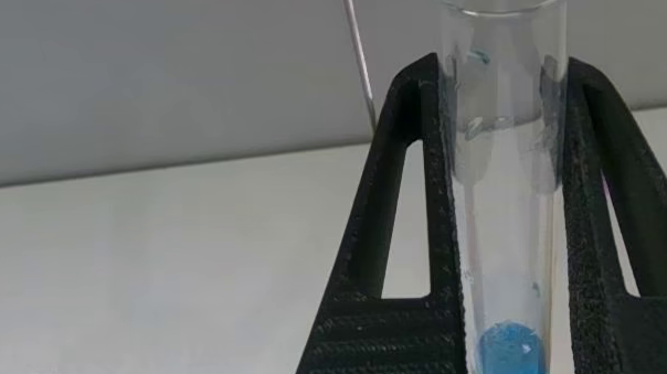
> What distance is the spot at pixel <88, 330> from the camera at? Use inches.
14.9 inches.
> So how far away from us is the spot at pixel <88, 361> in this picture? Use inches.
14.5 inches.
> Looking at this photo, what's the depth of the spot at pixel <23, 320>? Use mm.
392 millimeters.
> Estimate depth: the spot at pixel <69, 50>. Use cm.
36.5 centimeters.
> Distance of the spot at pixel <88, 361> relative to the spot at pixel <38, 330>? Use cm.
3.6 centimeters.
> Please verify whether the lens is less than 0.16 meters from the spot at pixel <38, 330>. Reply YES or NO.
NO.
